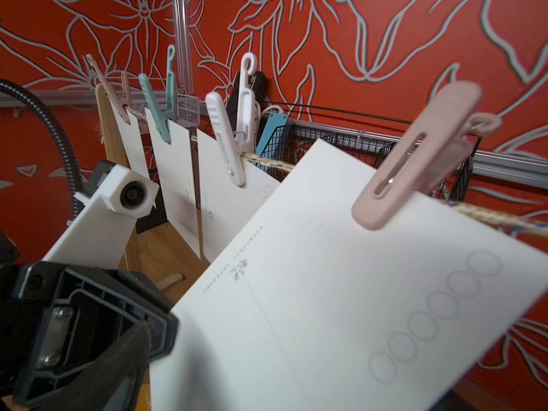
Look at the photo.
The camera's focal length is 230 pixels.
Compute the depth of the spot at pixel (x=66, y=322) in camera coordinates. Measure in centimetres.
I'd estimate 13.4 centimetres.
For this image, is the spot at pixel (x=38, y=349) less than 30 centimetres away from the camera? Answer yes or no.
Yes.
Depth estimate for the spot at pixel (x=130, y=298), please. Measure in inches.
About 5.7 inches.
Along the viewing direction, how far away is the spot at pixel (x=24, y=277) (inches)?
Maybe 5.2 inches.
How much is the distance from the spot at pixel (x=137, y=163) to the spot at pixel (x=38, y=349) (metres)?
Best guess: 0.269 metres.
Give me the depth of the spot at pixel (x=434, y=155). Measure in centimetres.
Maybe 11.8 centimetres.
